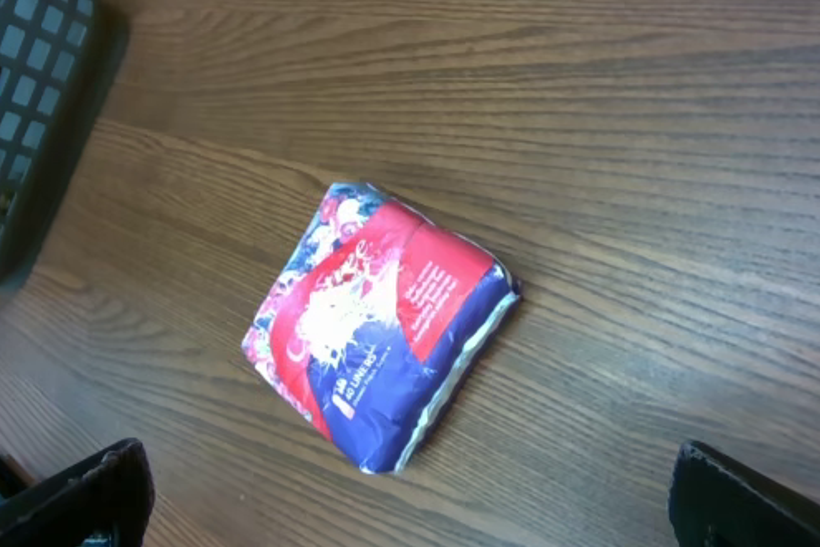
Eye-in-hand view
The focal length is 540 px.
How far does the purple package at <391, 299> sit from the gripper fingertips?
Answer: about 19.1 cm
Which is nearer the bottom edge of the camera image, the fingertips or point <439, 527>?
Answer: point <439, 527>
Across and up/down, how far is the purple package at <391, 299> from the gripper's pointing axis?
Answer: left 1.0 cm, then down 6.0 cm
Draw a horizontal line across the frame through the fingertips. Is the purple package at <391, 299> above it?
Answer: yes
